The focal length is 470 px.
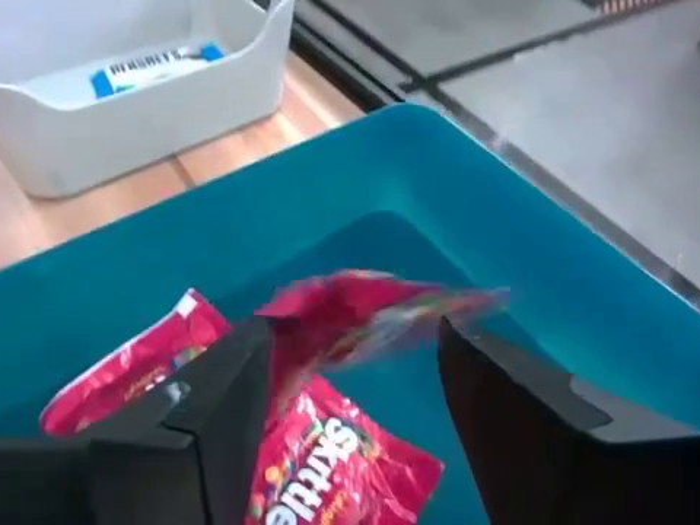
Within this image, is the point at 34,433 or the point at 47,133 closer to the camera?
the point at 34,433

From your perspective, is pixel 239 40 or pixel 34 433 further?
pixel 239 40

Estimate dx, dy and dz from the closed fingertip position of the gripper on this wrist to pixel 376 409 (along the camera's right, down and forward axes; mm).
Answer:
(7, 48, 104)

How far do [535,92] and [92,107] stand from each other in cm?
196.0

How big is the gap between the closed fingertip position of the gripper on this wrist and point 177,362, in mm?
124

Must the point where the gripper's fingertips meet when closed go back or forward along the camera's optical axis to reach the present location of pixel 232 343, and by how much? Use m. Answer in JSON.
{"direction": "back", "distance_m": 0.025}

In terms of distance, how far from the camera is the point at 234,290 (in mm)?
240

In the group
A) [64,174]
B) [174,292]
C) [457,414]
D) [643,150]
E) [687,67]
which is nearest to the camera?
[457,414]

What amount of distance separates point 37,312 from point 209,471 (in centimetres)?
15.6

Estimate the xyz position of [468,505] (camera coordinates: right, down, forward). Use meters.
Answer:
(0.048, 0.098, 0.194)

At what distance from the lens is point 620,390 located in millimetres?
217

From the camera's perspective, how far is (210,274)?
0.744 feet

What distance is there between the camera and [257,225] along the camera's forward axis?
0.228 m

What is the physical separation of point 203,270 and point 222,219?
0.094 ft

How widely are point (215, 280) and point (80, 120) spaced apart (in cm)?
10.8

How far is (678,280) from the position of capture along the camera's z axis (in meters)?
1.391

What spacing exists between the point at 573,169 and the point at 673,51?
1.098 metres

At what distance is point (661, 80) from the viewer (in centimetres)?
203.3

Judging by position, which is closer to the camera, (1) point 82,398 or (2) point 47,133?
(1) point 82,398

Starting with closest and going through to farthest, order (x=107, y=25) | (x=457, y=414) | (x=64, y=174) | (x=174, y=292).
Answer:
(x=457, y=414) → (x=174, y=292) → (x=64, y=174) → (x=107, y=25)

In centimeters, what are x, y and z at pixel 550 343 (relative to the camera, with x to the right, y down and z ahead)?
(9.7, 4.0, 23.7)

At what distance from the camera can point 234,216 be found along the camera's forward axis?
0.215 m

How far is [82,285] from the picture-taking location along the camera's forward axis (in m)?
0.183

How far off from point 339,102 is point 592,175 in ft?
5.034

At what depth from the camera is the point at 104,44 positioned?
1.115 feet

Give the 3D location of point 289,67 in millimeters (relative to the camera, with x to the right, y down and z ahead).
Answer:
(-48, -152, 366)

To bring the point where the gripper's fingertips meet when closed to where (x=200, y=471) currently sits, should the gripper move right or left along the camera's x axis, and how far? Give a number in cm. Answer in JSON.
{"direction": "left", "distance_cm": 2.2}
